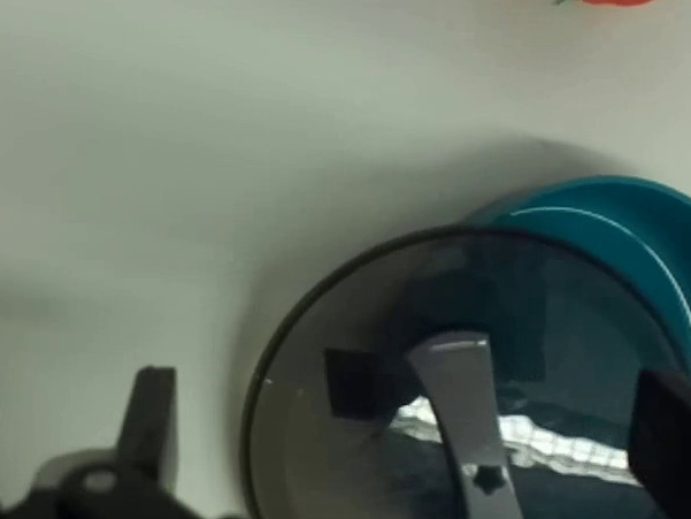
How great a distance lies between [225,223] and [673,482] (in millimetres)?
115

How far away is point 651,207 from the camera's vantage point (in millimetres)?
238

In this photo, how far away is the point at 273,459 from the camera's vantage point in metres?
0.216

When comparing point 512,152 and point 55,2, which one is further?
point 512,152

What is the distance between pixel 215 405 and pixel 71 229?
0.058 meters

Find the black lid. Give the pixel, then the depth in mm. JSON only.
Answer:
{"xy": [474, 420], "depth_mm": 196}

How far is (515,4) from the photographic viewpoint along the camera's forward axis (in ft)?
0.780

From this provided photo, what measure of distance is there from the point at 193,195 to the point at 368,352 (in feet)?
0.191

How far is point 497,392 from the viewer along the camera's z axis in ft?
0.669

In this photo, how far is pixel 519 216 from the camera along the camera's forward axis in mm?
235

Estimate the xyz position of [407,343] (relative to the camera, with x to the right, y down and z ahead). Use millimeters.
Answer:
(14, 20, 205)

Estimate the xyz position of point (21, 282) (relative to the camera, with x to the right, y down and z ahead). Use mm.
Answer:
(-77, 5, 193)

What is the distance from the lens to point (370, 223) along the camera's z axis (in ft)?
0.741

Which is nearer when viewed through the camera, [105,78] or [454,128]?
[105,78]

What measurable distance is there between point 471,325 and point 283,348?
4.5cm

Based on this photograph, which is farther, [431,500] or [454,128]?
[454,128]

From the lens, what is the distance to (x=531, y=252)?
206 millimetres

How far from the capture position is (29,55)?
192 mm
